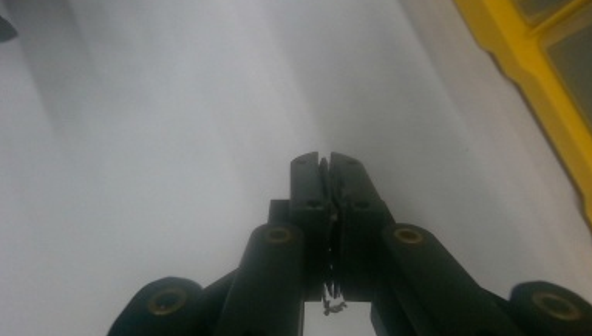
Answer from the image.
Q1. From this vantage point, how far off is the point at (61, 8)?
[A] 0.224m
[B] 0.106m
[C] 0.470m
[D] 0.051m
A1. A

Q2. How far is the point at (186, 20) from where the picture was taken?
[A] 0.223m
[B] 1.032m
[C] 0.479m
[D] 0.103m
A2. A

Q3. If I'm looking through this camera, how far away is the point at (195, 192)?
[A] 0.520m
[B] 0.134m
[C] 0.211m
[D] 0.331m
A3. C

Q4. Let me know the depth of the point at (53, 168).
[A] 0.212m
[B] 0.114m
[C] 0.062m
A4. A

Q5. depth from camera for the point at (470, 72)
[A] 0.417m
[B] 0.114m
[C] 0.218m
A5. C

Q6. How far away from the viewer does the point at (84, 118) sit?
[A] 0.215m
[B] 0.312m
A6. A

